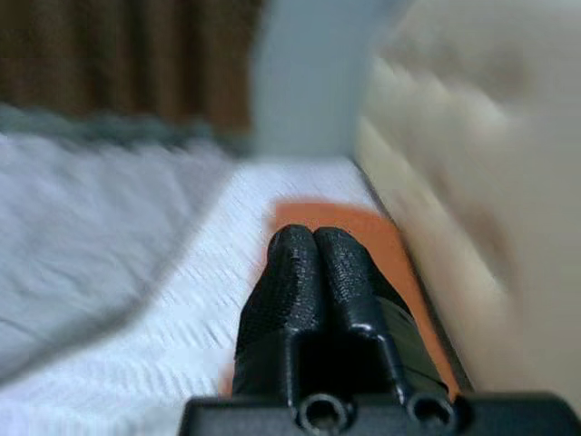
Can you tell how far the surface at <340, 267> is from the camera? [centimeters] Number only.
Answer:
7
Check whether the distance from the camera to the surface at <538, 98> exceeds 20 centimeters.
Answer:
yes
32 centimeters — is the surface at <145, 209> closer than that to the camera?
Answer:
no
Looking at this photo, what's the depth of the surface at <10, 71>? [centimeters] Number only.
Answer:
101
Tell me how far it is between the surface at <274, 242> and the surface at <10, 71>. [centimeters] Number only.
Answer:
127
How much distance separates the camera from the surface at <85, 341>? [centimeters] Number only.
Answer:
47
